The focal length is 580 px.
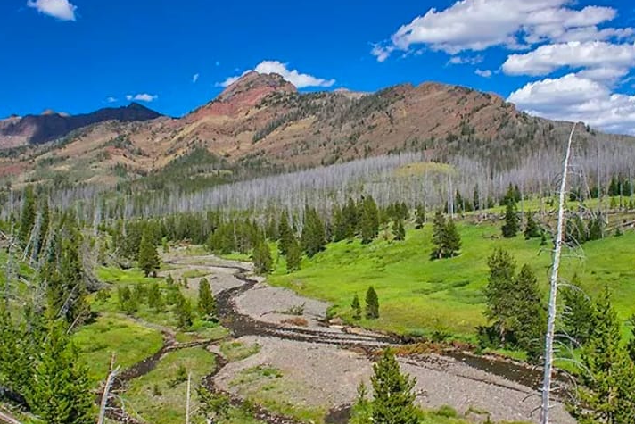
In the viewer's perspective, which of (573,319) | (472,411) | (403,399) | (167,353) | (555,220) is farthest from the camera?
(167,353)

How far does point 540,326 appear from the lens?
54.7 m

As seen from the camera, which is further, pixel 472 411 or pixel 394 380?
pixel 472 411

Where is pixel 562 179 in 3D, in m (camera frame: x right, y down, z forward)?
(6.09, -0.79, 14.70)

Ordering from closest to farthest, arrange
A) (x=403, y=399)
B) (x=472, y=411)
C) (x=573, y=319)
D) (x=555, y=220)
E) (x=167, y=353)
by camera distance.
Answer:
(x=555, y=220) → (x=403, y=399) → (x=472, y=411) → (x=573, y=319) → (x=167, y=353)

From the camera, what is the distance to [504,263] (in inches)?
2543

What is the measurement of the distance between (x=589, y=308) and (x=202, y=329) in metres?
44.7

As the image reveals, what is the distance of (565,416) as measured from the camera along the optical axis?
140ft

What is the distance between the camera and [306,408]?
44.8m

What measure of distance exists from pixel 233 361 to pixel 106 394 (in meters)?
34.8

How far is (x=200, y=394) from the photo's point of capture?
4255cm

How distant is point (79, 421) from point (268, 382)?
91.3 feet

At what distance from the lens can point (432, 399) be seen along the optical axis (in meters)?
46.7

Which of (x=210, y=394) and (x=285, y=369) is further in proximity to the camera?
(x=285, y=369)

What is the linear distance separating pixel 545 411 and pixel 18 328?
4975 centimetres

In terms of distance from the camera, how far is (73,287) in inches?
2917

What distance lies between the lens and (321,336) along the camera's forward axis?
70.7 metres

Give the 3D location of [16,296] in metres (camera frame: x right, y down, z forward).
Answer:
(-37.25, 10.49, 69.58)

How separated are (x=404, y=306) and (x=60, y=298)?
44642 mm

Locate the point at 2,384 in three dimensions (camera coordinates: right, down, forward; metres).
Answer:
(-18.56, 10.14, 32.91)

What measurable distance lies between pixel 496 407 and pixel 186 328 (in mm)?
42394

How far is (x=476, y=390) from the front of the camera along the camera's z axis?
48547 mm

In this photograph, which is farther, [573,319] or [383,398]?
[573,319]
